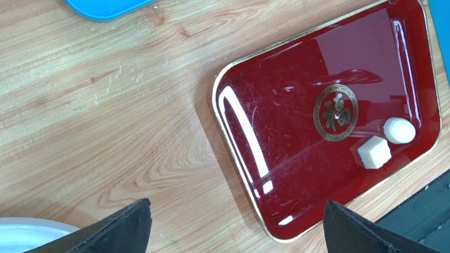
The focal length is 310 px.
1. Is the white cube at <374, 150> out of reach for the gripper fingertips if they can only go 10 cm in a straight line?
A: Yes
B: No
A: Yes
2. I need the image direction: is the white cube at <374, 150> up or down from the red tray at <359, 58> in this shot?
A: up
B: down
B: down
3. Suppose the gripper slides to the right. Is it moving toward the red tray at <359, 58>?
A: No
B: Yes
B: Yes
